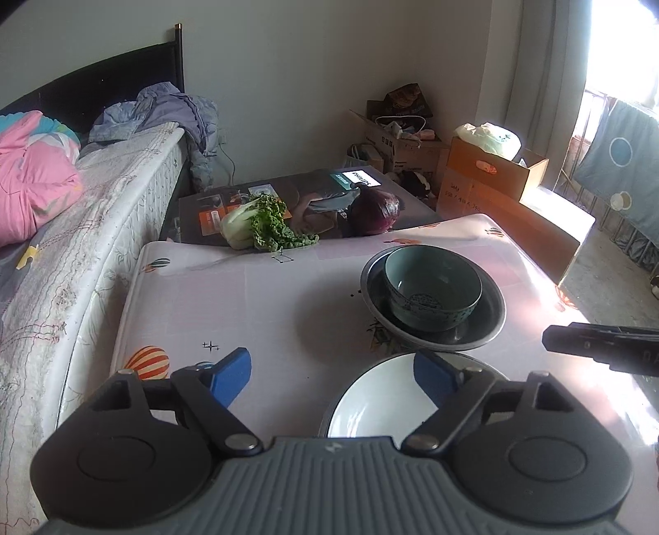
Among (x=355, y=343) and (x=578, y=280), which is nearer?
(x=355, y=343)

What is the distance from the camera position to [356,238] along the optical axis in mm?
538

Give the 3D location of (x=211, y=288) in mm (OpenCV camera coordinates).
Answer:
(-155, 11, 376)

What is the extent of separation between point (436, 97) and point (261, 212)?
139.2 cm

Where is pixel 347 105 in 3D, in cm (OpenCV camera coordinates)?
(9.7, -99.5, 155.1)

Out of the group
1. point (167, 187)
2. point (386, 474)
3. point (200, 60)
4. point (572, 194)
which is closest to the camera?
point (386, 474)

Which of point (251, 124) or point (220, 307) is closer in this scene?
point (220, 307)

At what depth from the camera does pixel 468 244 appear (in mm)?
474

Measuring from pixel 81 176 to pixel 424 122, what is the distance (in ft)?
4.722

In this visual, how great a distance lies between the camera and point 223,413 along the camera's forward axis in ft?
0.230

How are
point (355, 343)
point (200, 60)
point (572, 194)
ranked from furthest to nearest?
point (572, 194), point (200, 60), point (355, 343)

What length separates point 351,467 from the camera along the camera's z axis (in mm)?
52

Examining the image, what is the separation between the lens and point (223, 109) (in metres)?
1.384

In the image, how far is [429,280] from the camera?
1.167 ft

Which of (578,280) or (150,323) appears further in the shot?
(578,280)

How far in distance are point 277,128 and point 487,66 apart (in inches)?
45.23

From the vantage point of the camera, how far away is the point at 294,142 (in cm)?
162.0

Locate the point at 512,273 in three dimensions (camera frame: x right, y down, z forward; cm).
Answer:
(28.8, -0.9, 42.4)

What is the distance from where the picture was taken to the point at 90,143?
81.7cm

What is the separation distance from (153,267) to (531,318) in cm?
55.1

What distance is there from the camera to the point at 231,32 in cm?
111.3

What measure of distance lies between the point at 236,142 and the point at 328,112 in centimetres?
54.1

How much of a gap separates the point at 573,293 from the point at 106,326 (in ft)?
5.512
